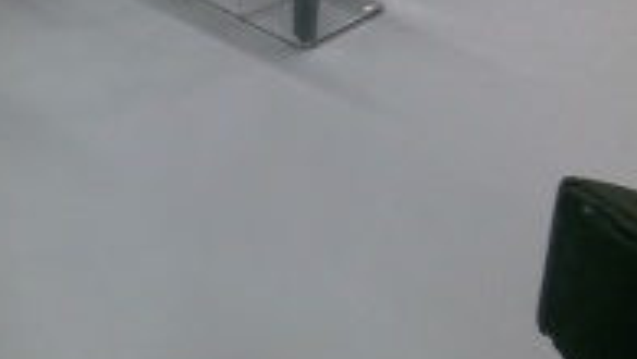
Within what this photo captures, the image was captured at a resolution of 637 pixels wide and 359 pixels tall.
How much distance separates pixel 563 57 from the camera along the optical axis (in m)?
0.323

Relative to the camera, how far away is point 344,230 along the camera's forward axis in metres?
0.240

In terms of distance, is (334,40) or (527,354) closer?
(527,354)

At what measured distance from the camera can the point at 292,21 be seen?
320mm

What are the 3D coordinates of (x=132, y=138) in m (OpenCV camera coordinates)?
(-0.075, -0.016, 0.276)

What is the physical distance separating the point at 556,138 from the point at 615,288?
20.7 cm

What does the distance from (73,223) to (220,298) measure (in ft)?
0.207

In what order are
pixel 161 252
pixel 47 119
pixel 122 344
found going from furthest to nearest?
pixel 47 119
pixel 161 252
pixel 122 344

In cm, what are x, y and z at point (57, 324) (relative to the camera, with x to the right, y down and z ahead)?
(-7.9, 4.4, 20.6)

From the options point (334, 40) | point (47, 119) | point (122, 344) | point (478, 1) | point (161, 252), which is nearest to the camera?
point (122, 344)

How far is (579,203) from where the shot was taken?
0.282 ft

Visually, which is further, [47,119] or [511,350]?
[47,119]

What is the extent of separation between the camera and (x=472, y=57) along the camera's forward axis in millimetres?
323

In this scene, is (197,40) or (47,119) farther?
(197,40)

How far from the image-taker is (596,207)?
84mm

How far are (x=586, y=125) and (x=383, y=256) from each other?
104 millimetres

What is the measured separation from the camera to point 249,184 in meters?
0.257

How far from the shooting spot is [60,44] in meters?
0.333

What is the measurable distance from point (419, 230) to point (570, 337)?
15.1 centimetres

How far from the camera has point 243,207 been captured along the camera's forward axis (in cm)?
24.7

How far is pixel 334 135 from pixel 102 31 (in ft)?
0.465

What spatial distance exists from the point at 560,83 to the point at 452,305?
0.129 m

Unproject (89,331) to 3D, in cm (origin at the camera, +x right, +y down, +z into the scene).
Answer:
(-6.8, 4.5, 20.4)
